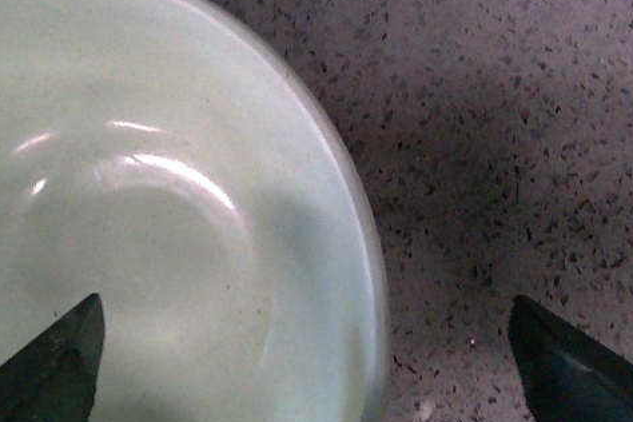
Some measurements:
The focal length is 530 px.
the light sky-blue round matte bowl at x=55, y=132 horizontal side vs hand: Left.
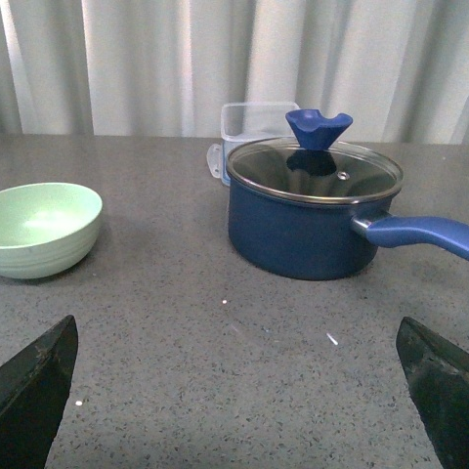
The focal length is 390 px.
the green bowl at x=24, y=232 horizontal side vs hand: Left.
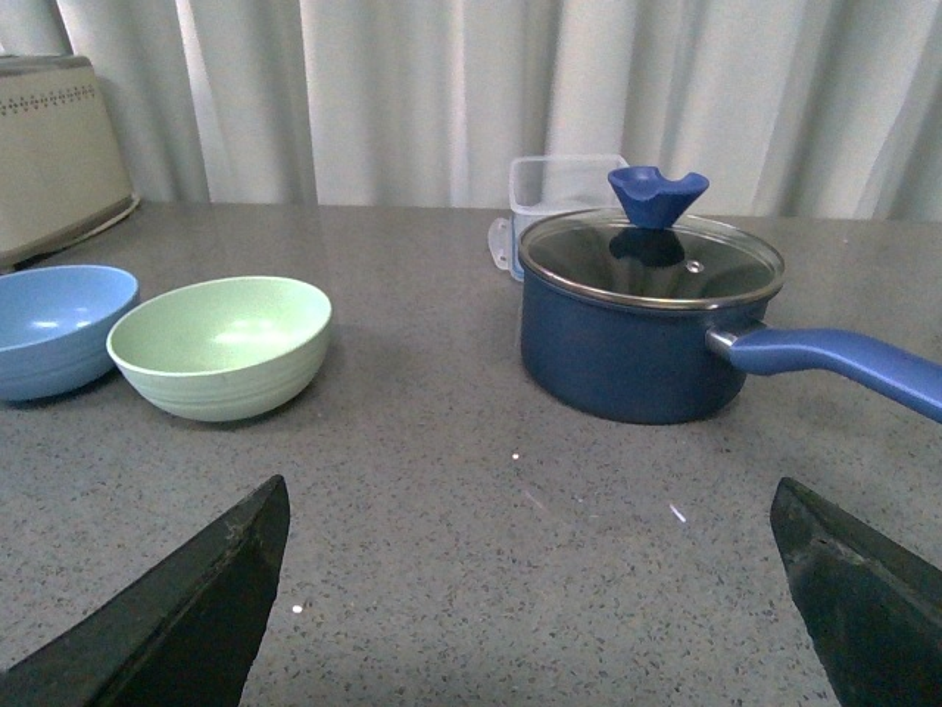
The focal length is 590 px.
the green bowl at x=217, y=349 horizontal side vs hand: Left.
